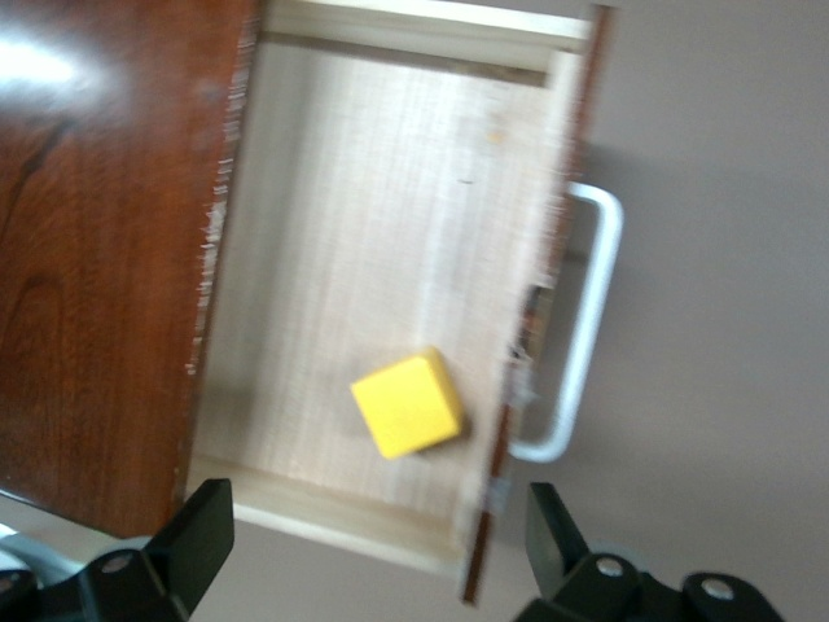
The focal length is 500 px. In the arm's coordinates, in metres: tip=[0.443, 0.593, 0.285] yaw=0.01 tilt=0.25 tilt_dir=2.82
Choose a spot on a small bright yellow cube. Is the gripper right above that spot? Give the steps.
Small bright yellow cube: pixel (407, 401)
Going straight down, the gripper lands at: (457, 398)
Gap right in the image ≈ -0.029 m
Gap up in the image ≈ 0.001 m
Image right, in the arm's axes = (cos(yaw), sin(yaw)) = (cos(0.01), sin(0.01)) = (1.000, 0.010)
Image up, in the arm's axes = (-sin(yaw), cos(yaw)) = (-0.010, 1.000)
Move = gap right × image right + gap up × image up = -0.029 × (1.000, 0.010) + 0.001 × (-0.010, 1.000) = (-0.029, 0.001) m
Goal = tip + move = (0.443, 0.593) + (-0.029, 0.001) = (0.414, 0.594) m
Distance to move = √((-0.029)² + 0.001²) = 0.029 m
Lined up (within 0.02 m)? 0.029 ≥ 0.02, so no
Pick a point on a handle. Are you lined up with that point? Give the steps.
Handle: pixel (545, 450)
Going straight down, the gripper lands at: (457, 398)
Gap right in the image ≈ 0.055 m
Gap up in the image ≈ -0.035 m
Image right, in the arm's axes = (cos(yaw), sin(yaw)) = (cos(0.01), sin(0.01)) = (1.000, 0.010)
Image up, in the arm's axes = (-sin(yaw), cos(yaw)) = (-0.010, 1.000)
Move = gap right × image right + gap up × image up = 0.055 × (1.000, 0.010) + (-0.035) × (-0.010, 1.000) = (0.055, -0.034) m
Goal = tip + move = (0.443, 0.593) + (0.055, -0.034) = (0.498, 0.559) m
Distance to move = √(0.055² + (-0.034)²) = 0.065 m
Lined up (within 0.02 m)? 0.065 ≥ 0.02, so no
